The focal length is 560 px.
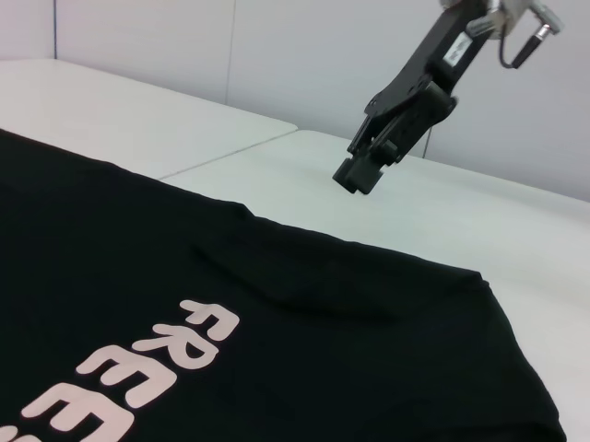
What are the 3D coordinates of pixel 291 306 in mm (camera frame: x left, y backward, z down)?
(-2, -412, 61)

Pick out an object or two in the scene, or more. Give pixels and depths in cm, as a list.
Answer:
- cloth (359,285): 45.0 cm

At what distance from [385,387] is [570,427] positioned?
11.2cm

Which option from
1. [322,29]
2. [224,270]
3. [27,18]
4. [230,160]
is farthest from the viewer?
[27,18]

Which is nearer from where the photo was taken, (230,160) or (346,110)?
(230,160)

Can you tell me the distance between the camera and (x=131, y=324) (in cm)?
36.5

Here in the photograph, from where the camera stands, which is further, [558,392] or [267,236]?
[267,236]

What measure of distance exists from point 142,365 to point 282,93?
64.8 cm

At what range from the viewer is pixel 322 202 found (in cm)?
61.8

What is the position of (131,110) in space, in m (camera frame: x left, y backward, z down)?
(0.232, -0.833, -0.168)

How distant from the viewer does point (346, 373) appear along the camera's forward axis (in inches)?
13.85

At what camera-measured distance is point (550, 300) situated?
487 mm

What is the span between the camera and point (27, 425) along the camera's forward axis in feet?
0.914

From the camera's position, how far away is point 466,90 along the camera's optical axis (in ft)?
2.603

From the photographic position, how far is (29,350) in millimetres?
331

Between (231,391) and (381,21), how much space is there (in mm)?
639

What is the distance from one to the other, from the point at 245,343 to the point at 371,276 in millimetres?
143

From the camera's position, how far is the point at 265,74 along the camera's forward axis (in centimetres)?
90.3
